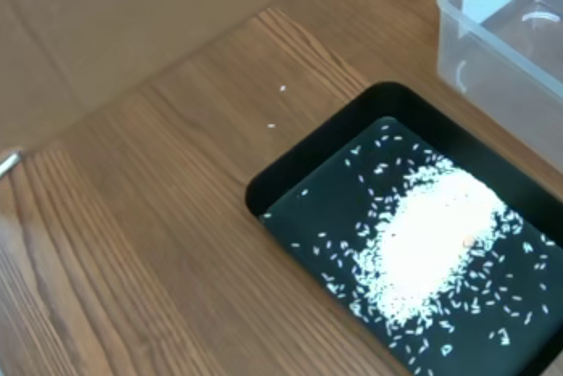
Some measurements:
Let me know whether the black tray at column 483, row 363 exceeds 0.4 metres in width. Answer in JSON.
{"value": false}
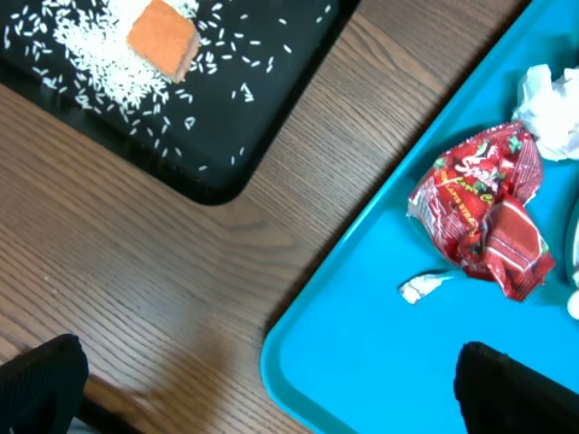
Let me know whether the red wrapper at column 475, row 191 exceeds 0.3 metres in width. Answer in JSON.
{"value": false}
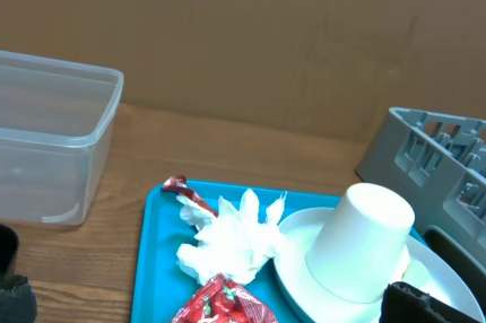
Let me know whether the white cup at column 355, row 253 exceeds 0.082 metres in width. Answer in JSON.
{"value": false}
